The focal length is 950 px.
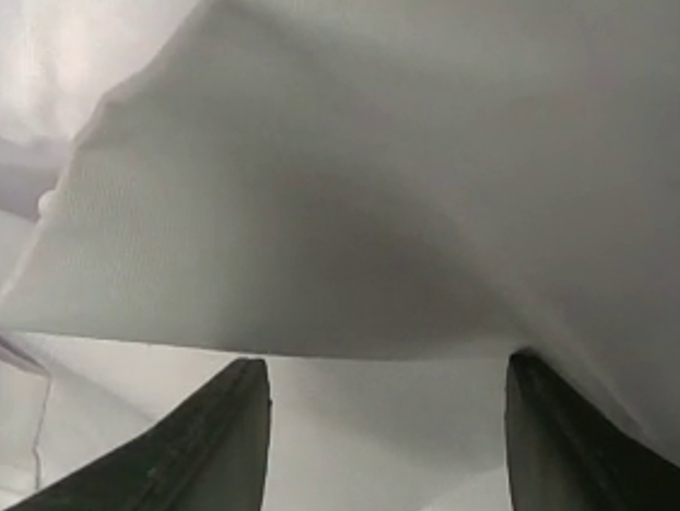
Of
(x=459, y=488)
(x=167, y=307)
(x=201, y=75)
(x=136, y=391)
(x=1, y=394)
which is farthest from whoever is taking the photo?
(x=1, y=394)

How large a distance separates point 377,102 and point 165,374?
0.348ft

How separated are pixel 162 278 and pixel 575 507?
98mm

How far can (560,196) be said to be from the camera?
12.7 cm

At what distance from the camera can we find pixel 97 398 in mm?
234

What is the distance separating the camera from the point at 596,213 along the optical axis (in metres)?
0.13

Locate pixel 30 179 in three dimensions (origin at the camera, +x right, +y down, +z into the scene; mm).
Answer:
(-60, -15, 187)

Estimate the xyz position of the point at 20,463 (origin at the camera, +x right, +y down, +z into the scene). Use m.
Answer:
(-0.088, 0.058, 0.268)

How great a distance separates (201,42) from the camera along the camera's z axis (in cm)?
13.4

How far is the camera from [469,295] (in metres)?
0.15

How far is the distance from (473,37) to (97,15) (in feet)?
0.20

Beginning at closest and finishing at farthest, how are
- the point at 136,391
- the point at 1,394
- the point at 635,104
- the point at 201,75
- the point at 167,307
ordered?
the point at 635,104 → the point at 201,75 → the point at 167,307 → the point at 136,391 → the point at 1,394

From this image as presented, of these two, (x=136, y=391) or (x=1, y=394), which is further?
(x=1, y=394)

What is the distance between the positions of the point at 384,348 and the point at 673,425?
0.05m

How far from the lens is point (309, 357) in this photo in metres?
0.18

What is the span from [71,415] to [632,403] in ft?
0.50

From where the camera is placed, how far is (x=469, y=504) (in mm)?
201

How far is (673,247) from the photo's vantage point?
12.5cm

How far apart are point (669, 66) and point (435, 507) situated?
125mm

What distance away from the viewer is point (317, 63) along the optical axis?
0.13 metres

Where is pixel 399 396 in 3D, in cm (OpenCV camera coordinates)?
(1.1, 2.7, 17.9)

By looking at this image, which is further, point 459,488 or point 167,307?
point 459,488

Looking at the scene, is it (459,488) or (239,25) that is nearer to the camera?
(239,25)
